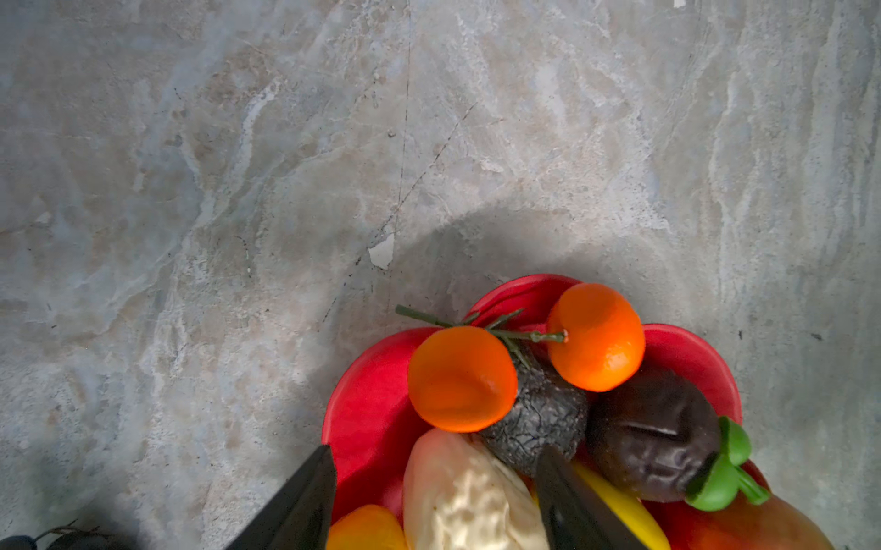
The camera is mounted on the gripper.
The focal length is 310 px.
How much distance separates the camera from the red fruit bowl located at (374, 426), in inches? 6.2 inches
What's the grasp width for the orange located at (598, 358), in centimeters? 3.9 centimeters
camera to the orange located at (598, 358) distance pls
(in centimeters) 12.3 centimeters
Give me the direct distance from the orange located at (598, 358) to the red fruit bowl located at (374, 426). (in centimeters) 11.0 centimeters
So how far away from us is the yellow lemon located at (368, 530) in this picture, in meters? 0.147 meters
